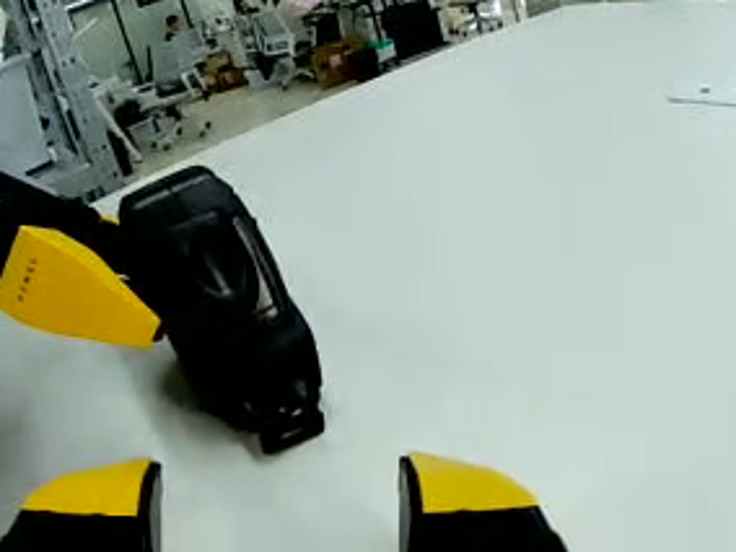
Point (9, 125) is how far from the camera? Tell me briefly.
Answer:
The range from the camera to point (9, 125) is 0.972 m.
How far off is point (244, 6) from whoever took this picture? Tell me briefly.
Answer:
The camera is separated from point (244, 6) by 4.882 m.
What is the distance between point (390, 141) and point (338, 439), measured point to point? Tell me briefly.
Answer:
In the real scene, point (390, 141) and point (338, 439) are separated by 0.326 m, point to point.
